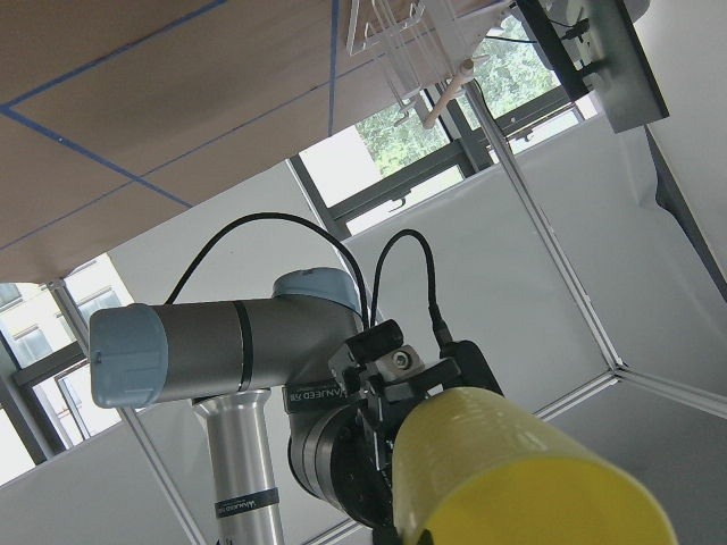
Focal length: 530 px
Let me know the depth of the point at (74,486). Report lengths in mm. I'd say 2266 mm.
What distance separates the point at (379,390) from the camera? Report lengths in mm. Approximately 254 mm.
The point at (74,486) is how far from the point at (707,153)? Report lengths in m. Roughly 3.219 m.
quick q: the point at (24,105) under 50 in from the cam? Yes.
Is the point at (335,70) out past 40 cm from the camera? Yes.
